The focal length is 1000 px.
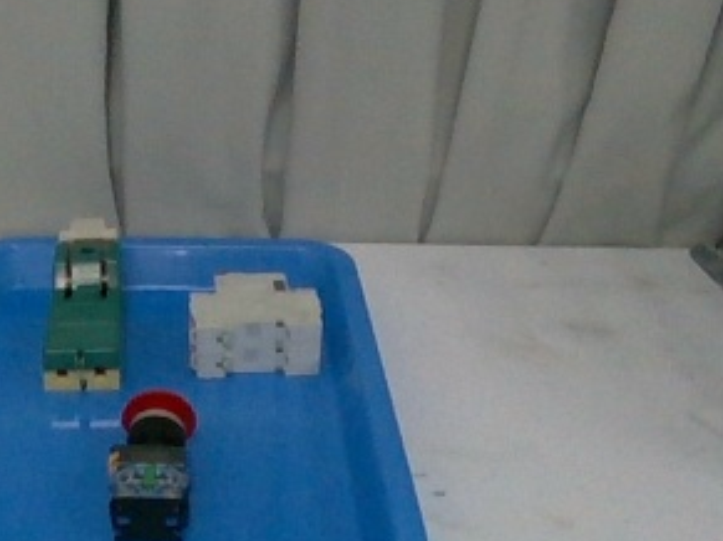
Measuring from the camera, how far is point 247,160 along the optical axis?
69.3 cm

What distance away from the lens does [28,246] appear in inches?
25.74

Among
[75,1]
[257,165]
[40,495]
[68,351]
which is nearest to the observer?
[40,495]

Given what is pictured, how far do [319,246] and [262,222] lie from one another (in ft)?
0.216

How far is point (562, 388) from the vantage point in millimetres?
605

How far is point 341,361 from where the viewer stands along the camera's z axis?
22.98 inches

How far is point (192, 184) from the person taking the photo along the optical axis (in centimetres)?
69.9

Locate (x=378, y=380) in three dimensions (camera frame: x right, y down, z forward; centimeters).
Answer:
(0.8, 6.0, 54.0)

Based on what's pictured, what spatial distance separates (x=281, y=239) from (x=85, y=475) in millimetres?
250

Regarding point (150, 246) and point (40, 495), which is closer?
point (40, 495)

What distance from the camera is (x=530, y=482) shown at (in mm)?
526

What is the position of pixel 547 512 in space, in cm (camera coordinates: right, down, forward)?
(9.2, 12.1, 50.6)

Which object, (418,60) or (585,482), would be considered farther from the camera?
(418,60)

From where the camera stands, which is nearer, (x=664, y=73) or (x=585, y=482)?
(x=585, y=482)

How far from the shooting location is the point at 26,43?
628 millimetres

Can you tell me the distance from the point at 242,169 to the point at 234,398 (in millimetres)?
194

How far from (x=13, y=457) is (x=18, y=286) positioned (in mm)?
181

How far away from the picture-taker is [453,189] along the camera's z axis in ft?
2.383

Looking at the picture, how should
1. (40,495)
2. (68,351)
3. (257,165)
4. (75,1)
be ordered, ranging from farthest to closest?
(257,165), (75,1), (68,351), (40,495)

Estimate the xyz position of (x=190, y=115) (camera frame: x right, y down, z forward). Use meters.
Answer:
(-0.117, -0.105, 0.671)

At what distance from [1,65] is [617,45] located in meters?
0.400

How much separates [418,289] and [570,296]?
0.103 m

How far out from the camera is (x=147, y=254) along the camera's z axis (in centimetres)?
67.0
